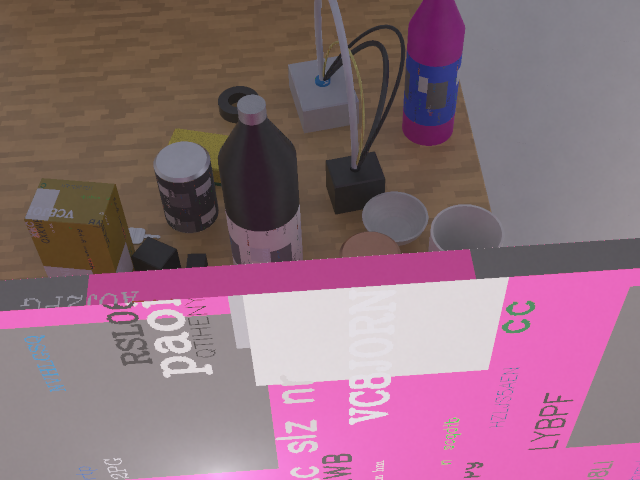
Q1. The bottle at pixel (x=260, y=188) is it farther from camera than the bowl at pixel (x=396, y=216)? Answer yes or no.
A1. No.

Q2. What distance is the box at pixel (x=79, y=228) from the camera at in metres?
A2. 1.08 meters.

Q3. Work out how far the can at pixel (x=186, y=186) is from the camera's viewpoint. Use metres.
A3. 1.19 meters.

Q4. Depth check: which is nearer the camera, the spot at pixel (x=359, y=159) or the spot at pixel (x=590, y=104)?
A4. The spot at pixel (x=359, y=159).

Q5. Am I right that the spot at pixel (x=338, y=202) is closer to the camera than the spot at pixel (x=477, y=330), or not? Answer yes or no.
A5. No.

Q6. Estimate depth: the spot at pixel (x=447, y=111). Use metres.
A6. 1.32 meters.

